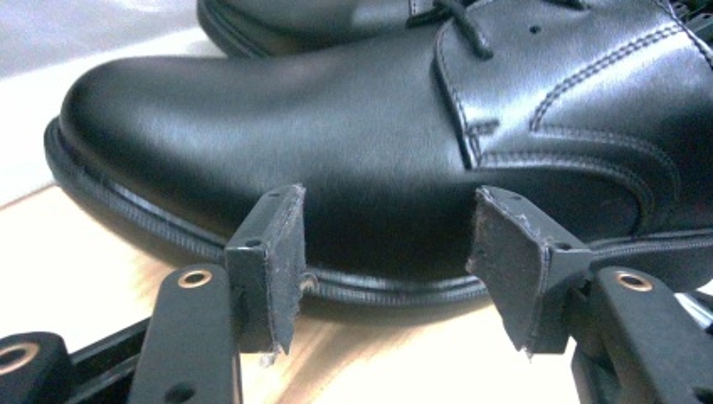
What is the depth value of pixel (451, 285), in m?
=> 0.112 metres
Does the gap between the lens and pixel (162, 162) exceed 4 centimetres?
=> yes
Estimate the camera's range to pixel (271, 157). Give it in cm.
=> 10.1 centimetres
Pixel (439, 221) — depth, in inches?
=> 4.1 inches
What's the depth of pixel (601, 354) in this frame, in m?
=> 0.064 metres
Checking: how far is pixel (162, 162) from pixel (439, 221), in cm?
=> 7.9 centimetres
